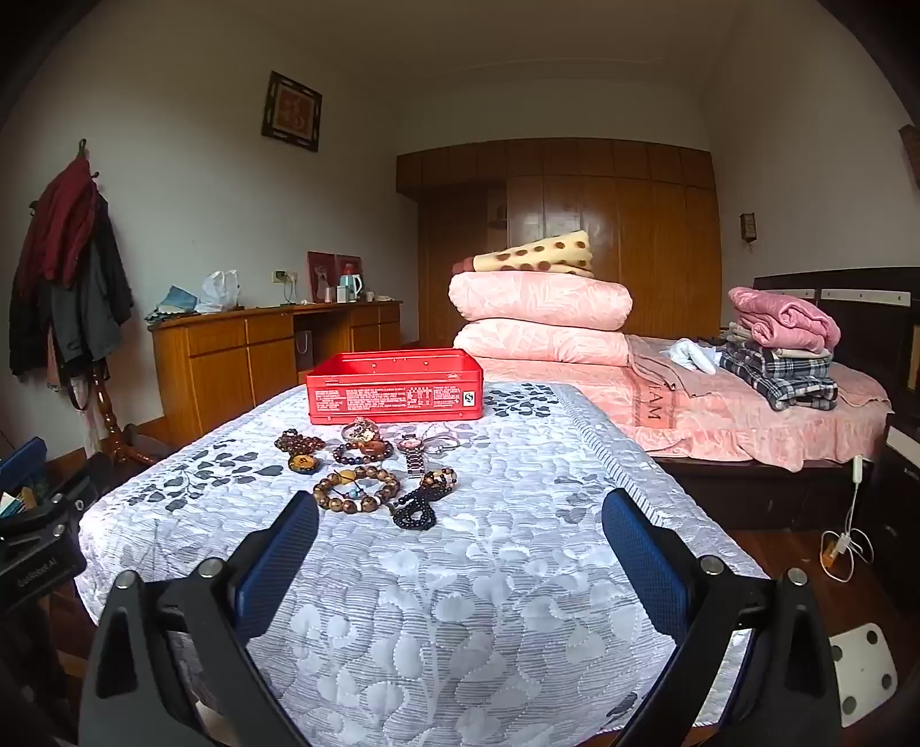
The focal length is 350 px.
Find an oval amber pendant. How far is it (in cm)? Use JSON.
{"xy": [303, 465], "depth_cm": 32.8}
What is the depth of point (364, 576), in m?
0.192
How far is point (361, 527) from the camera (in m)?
0.244
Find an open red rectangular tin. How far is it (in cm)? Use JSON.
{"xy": [395, 385], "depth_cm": 46.5}
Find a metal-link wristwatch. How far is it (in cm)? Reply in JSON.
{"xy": [413, 454], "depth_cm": 36.8}
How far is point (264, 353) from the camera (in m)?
1.791
